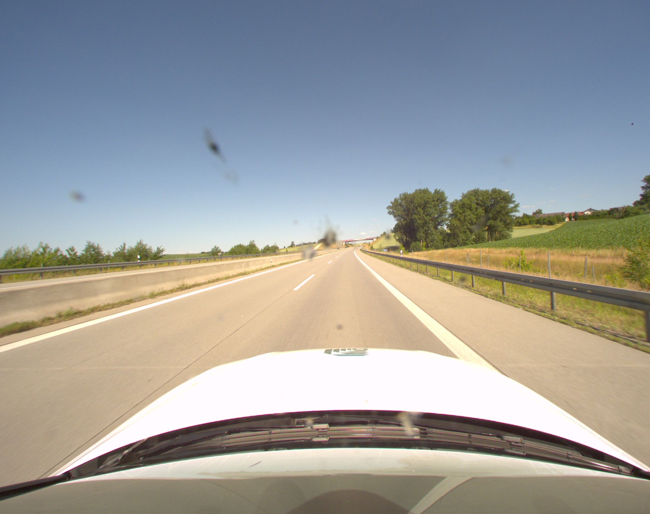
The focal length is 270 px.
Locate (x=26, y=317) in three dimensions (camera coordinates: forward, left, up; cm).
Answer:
(605, 614, -121)

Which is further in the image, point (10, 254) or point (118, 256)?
point (118, 256)

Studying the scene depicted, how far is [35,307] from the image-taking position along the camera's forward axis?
6.29 meters

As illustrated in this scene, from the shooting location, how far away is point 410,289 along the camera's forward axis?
975 centimetres

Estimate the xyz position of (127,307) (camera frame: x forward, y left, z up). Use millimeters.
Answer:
(7790, 5363, -1352)

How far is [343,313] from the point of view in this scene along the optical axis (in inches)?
251

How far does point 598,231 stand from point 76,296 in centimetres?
7020

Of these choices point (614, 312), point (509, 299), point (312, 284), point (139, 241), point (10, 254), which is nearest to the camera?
point (614, 312)

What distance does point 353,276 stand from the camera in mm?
14728

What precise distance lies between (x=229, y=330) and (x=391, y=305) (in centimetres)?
401

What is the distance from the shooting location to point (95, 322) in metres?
6.30

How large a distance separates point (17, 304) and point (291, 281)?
8298 mm

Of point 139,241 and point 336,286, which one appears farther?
point 139,241

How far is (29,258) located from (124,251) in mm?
8499

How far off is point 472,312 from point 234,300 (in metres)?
6.58

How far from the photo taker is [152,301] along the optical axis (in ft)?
28.8

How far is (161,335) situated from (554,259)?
33.9 m

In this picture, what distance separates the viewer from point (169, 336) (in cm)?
504

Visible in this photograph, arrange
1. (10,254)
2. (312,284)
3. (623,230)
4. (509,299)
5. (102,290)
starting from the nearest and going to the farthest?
(509,299), (102,290), (312,284), (10,254), (623,230)

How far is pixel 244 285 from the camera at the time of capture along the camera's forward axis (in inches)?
467

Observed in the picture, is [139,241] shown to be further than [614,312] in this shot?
Yes

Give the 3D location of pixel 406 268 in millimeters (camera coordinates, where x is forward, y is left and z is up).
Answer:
(19156, -5965, -805)

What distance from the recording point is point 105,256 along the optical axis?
30.5 meters
